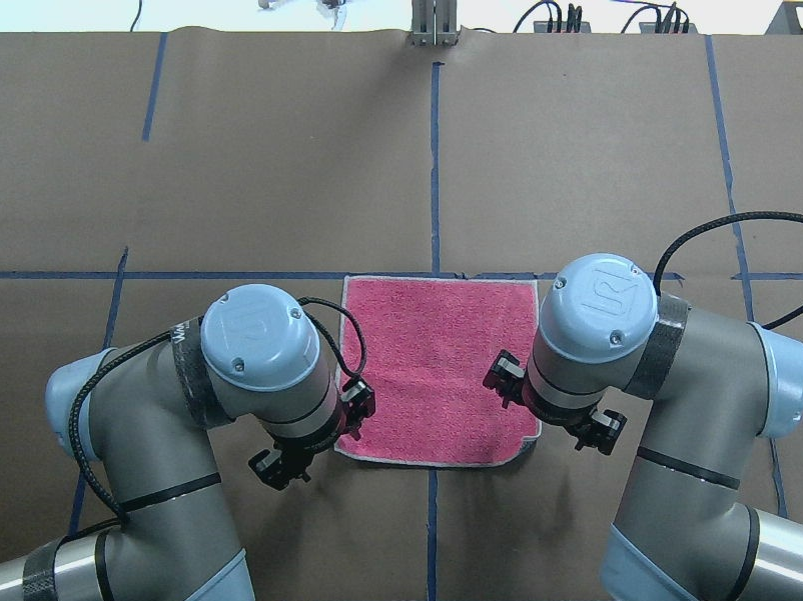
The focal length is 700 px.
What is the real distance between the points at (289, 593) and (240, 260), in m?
0.418
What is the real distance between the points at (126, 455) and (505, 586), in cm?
43.4
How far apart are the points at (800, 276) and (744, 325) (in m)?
0.476
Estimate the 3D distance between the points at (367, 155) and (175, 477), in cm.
60.2
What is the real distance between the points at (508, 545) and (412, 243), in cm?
39.9
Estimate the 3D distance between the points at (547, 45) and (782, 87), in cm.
34.5
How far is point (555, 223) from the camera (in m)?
0.928
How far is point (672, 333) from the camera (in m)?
0.490
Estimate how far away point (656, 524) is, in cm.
48.4
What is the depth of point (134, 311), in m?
0.875
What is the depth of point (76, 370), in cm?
50.0
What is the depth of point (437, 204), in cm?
93.5
